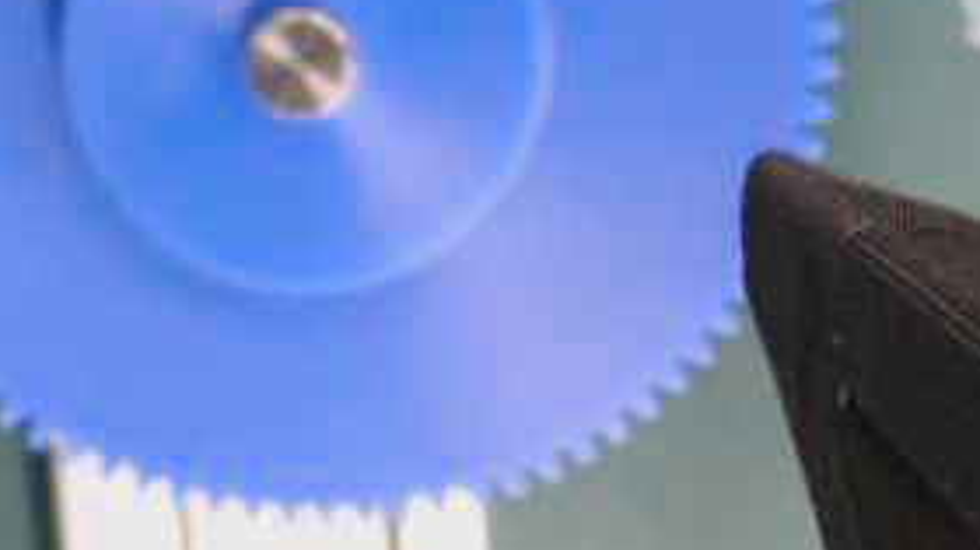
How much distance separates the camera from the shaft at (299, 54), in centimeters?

roughly 24.6 centimeters

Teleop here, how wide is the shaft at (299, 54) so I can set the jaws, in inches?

roughly 0.5 inches

